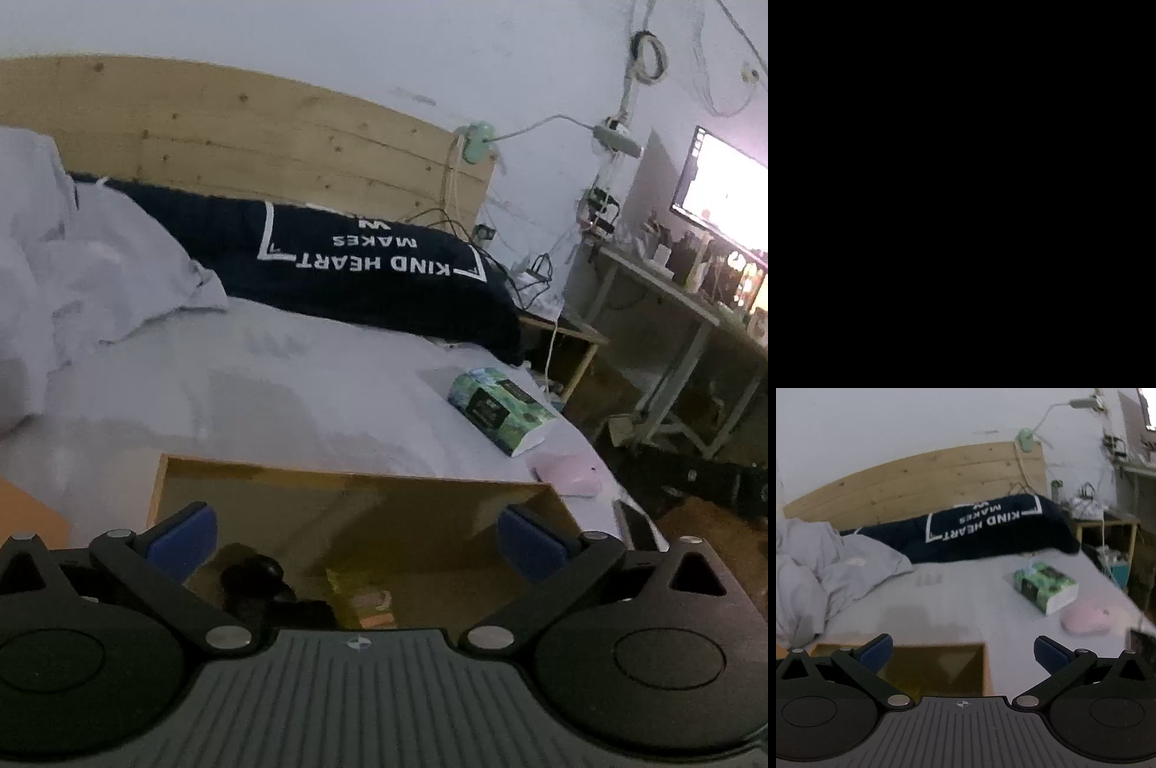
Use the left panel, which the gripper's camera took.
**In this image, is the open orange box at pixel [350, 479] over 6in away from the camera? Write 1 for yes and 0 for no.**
1

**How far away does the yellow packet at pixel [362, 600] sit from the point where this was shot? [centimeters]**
27.4cm.

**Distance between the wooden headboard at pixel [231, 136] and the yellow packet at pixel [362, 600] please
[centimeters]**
91.1cm.

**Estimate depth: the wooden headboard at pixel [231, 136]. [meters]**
0.798m.

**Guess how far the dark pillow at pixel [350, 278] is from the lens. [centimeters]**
74.3cm.

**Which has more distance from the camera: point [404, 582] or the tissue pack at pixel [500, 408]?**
The tissue pack at pixel [500, 408].

